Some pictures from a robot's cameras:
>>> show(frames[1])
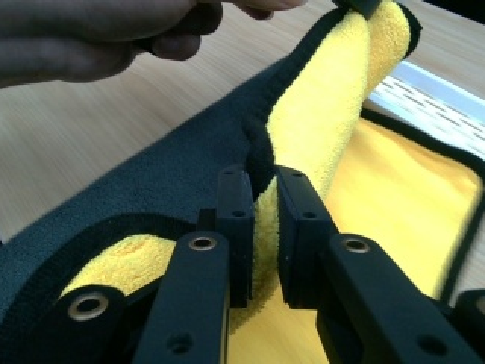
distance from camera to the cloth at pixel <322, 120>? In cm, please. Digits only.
15.7
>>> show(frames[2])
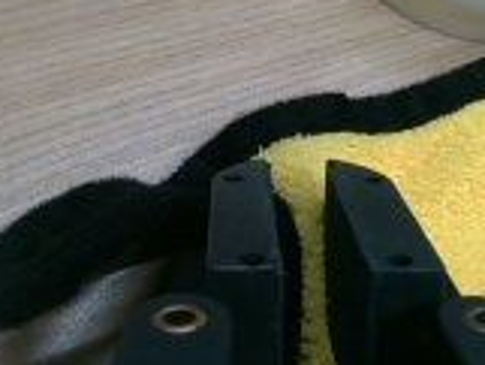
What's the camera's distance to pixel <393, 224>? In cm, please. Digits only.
8.3
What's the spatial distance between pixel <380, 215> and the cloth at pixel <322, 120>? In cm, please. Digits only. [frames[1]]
9.0
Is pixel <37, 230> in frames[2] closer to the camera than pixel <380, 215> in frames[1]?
yes
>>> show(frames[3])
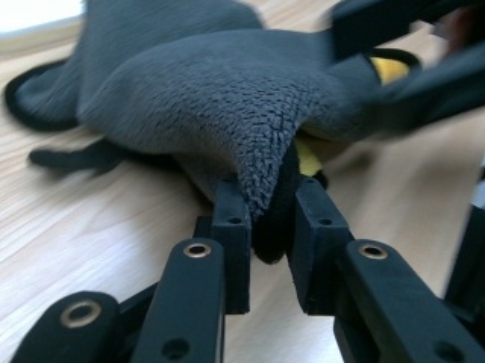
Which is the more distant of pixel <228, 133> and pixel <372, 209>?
pixel <372, 209>
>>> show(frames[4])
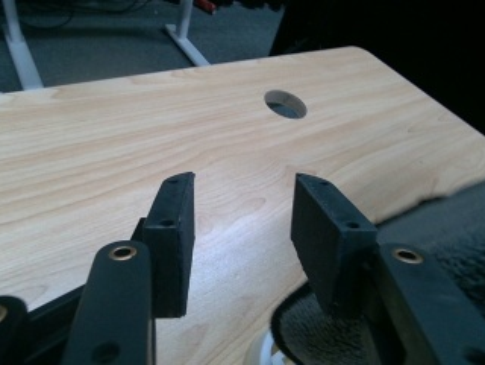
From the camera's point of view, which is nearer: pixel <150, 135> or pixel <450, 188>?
pixel <150, 135>
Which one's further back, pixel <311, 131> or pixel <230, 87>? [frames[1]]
pixel <230, 87>
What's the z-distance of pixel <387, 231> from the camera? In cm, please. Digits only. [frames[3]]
18.3
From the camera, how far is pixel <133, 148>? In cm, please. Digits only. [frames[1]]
23.8
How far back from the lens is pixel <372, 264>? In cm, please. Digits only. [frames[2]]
7.6
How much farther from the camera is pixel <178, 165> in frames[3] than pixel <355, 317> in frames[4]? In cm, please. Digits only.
9.8
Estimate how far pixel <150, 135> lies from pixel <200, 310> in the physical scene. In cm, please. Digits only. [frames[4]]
15.0
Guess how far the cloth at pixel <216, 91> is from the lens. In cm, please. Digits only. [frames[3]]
10.8
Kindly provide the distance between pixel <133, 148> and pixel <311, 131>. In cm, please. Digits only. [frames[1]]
14.0
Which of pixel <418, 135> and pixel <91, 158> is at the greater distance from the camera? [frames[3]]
pixel <418, 135>
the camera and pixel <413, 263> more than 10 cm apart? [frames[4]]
no
